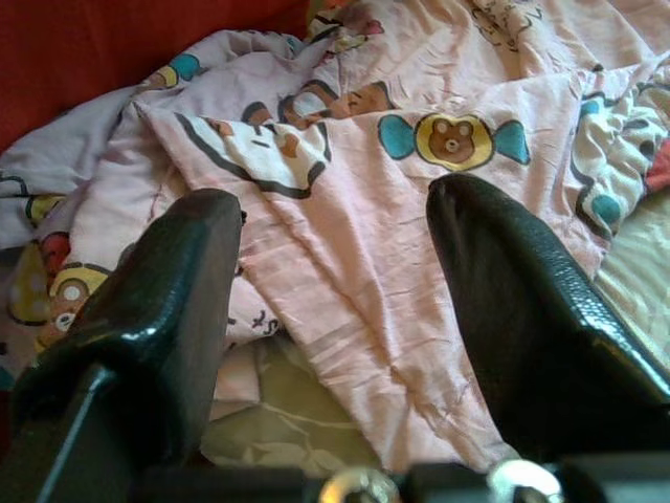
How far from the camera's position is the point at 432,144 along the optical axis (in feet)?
1.012

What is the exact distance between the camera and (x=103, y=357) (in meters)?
0.056

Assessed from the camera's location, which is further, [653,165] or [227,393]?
[653,165]

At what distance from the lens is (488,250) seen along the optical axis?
0.070m

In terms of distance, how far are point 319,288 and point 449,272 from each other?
166 mm

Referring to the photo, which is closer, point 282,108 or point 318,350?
point 318,350

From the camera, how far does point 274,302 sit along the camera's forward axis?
245mm

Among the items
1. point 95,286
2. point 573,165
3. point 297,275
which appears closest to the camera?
point 95,286

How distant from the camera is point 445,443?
22.3cm

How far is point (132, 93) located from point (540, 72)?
35.2 centimetres

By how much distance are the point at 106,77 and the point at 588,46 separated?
1.466ft

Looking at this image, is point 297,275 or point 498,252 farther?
point 297,275

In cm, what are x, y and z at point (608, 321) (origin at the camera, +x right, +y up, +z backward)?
(3.7, -1.1, -5.7)

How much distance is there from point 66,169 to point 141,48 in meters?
0.117

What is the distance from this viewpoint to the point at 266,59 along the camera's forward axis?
1.339ft

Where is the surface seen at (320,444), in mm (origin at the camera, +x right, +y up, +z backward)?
(-10, -116, -240)

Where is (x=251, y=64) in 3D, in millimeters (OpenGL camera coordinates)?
(-81, 167, -388)

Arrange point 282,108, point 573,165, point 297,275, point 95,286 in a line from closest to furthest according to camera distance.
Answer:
point 95,286 → point 297,275 → point 573,165 → point 282,108

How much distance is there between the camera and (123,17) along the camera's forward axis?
0.292 m

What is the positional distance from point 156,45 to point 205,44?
2.00 inches

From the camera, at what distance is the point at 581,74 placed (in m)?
0.357

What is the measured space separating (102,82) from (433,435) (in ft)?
1.117

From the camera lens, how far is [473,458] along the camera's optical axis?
0.722ft
